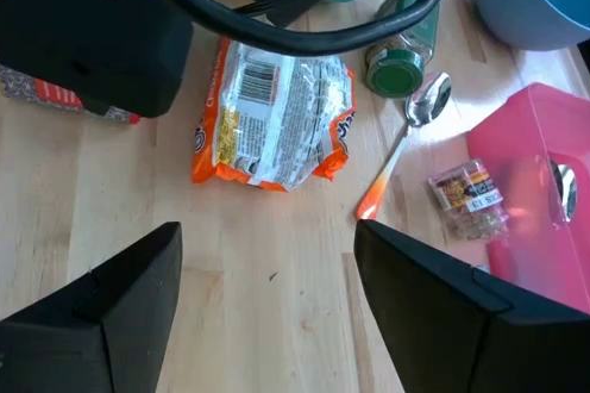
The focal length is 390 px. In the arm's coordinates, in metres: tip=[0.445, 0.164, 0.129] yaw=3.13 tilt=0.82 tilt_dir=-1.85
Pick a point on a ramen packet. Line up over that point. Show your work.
Ramen packet: pixel (278, 112)
Spot straight below the gripper: (197, 297)
Error right in the picture ≈ 0.043 m
Error up in the picture ≈ 0.115 m
Picture right, in the arm's axes = (cos(yaw), sin(yaw)) = (cos(3.13), sin(3.13)) = (-1.000, 0.012)
Picture up, in the arm's axes = (-sin(yaw), cos(yaw)) = (-0.012, -1.000)
Move = error right × picture right + error up × picture up = 0.043 × (-1.000, 0.012) + 0.115 × (-0.012, -1.000) = (-0.044, -0.114) m
Target = tip + move = (0.445, 0.164) + (-0.044, -0.114) = (0.401, 0.050) m
Length of the move = √((-0.044)² + (-0.114)²) = 0.122 m
Lined up before the move (within 0.02 m)? 0.122 ≥ 0.02, so no
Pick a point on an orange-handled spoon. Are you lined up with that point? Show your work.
Orange-handled spoon: pixel (426, 101)
Spot straight below the gripper: (197, 297)
Error right in the picture ≈ 0.188 m
Error up in the picture ≈ 0.166 m
Picture right, in the arm's axes = (cos(yaw), sin(yaw)) = (cos(3.13), sin(3.13)) = (-1.000, 0.012)
Picture up, in the arm's axes = (-sin(yaw), cos(yaw)) = (-0.012, -1.000)
Move = error right × picture right + error up × picture up = 0.188 × (-1.000, 0.012) + 0.166 × (-0.012, -1.000) = (-0.190, -0.164) m
Target = tip + move = (0.445, 0.164) + (-0.190, -0.164) = (0.255, 0.000) m
Length of the move = √((-0.190)² + (-0.164)²) = 0.251 m
Lined up (within 0.02 m)? 0.251 ≥ 0.02, so no
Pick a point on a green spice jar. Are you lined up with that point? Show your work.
Green spice jar: pixel (400, 55)
Spot straight below the gripper: (197, 297)
Error right in the picture ≈ 0.149 m
Error up in the picture ≈ 0.188 m
Picture right, in the arm's axes = (cos(yaw), sin(yaw)) = (cos(3.13), sin(3.13)) = (-1.000, 0.012)
Picture up, in the arm's axes = (-sin(yaw), cos(yaw)) = (-0.012, -1.000)
Move = error right × picture right + error up × picture up = 0.149 × (-1.000, 0.012) + 0.188 × (-0.012, -1.000) = (-0.151, -0.186) m
Target = tip + move = (0.445, 0.164) + (-0.151, -0.186) = (0.294, -0.022) m
Length of the move = √((-0.151)² + (-0.186)²) = 0.240 m
Lined up (within 0.02 m)? 0.240 ≥ 0.02, so no
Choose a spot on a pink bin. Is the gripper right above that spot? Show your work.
Pink bin: pixel (556, 256)
Spot straight below the gripper: (197, 297)
Error right in the picture ≈ 0.247 m
Error up in the picture ≈ 0.031 m
Picture right, in the arm's axes = (cos(yaw), sin(yaw)) = (cos(3.13), sin(3.13)) = (-1.000, 0.012)
Picture up, in the arm's axes = (-sin(yaw), cos(yaw)) = (-0.012, -1.000)
Move = error right × picture right + error up × picture up = 0.247 × (-1.000, 0.012) + 0.031 × (-0.012, -1.000) = (-0.247, -0.028) m
Target = tip + move = (0.445, 0.164) + (-0.247, -0.028) = (0.198, 0.136) m
Length of the move = √((-0.247)² + (-0.028)²) = 0.249 m
Lined up (within 0.02 m)? 0.249 ≥ 0.02, so no
